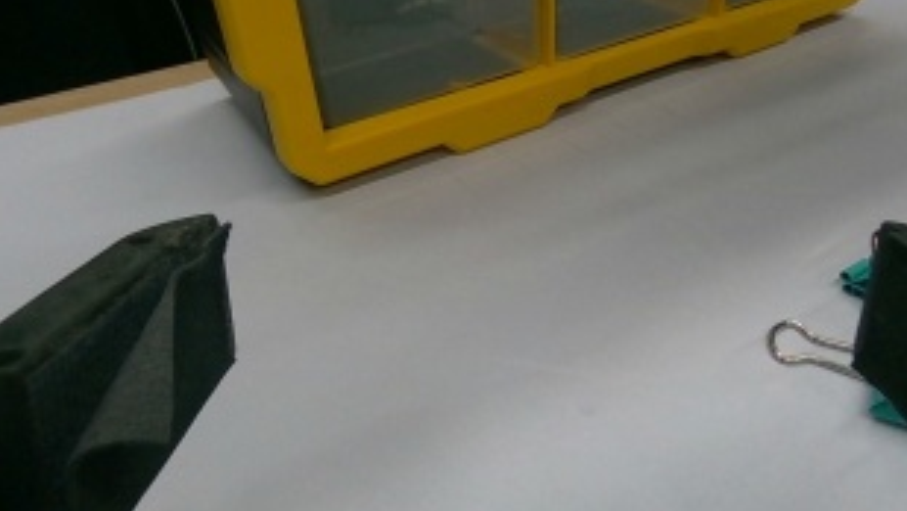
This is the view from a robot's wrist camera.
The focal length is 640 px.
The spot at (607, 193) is 0.0 cm above the work surface.
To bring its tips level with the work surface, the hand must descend 7.4 cm.
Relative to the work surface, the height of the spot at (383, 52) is 5.3 cm.
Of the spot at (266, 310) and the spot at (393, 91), the spot at (393, 91) is higher.
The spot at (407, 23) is 6.3 cm above the work surface.
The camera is 14.3 cm above the work surface.
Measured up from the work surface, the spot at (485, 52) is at 4.1 cm.
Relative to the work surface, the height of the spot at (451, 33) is 5.4 cm.
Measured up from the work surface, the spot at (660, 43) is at 2.3 cm.
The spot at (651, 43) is 2.4 cm above the work surface.
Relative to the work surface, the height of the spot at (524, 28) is 4.8 cm.
